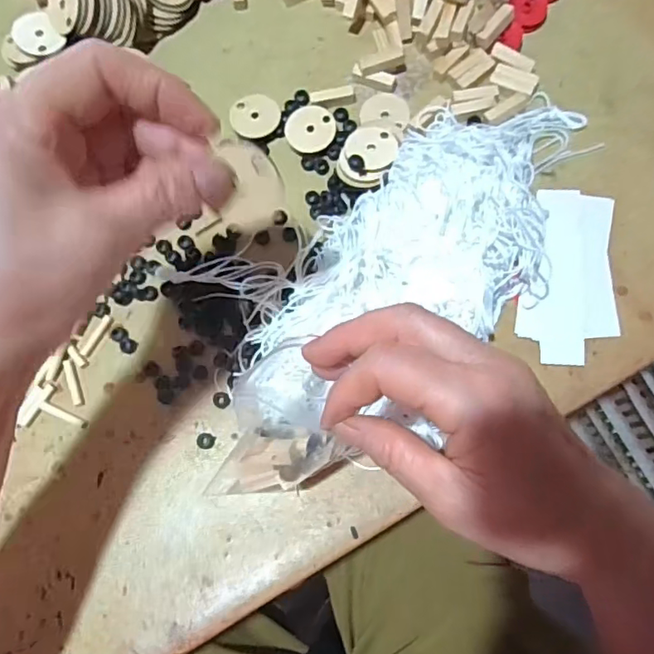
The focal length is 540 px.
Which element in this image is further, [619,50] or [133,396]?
[619,50]

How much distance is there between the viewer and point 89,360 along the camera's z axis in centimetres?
36.3

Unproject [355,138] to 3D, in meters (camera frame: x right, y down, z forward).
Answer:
(0.020, -0.119, 0.380)

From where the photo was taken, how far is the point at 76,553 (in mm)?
321

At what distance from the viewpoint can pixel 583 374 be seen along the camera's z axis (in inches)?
12.87

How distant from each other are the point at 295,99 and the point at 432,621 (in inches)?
15.99

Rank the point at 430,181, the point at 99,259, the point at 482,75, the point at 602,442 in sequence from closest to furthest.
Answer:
the point at 99,259
the point at 430,181
the point at 482,75
the point at 602,442

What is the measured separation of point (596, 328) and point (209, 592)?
0.285m

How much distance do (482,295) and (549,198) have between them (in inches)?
3.85

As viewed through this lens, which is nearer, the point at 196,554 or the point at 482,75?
the point at 196,554

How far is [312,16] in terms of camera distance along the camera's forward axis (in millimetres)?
436

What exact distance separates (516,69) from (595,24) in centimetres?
7.2

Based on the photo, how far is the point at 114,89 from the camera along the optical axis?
223mm

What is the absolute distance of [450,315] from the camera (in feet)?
1.061

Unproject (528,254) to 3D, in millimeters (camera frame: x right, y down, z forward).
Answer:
(120, -40, 324)

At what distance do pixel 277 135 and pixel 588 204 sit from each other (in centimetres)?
21.4

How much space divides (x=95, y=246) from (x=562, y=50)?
35.5cm

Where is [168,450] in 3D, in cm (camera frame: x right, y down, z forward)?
(-10.0, 8.1, 33.9)

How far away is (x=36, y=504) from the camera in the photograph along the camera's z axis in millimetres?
334

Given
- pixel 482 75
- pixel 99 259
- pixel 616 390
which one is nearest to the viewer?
pixel 99 259

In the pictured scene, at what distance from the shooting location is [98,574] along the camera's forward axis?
0.316 metres

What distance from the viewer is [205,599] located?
30.0 cm

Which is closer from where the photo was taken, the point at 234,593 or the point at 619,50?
the point at 234,593
